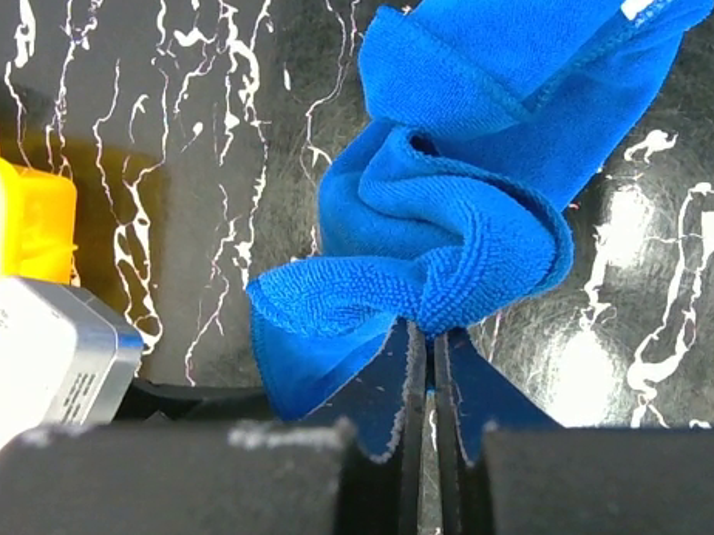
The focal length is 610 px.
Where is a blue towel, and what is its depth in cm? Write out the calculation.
Pixel: (509, 84)
Edge pixels: (360, 55), (586, 180)
Apparent size = √((586 - 360)² + (180 - 55)²) = 258 px
True size ≈ 9.6 cm
Depth = focal length · true size / apparent size = 610 · 9.6 / 258 = 22.7 cm
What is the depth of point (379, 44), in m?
0.213
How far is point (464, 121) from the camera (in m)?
0.208
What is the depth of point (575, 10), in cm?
20.5
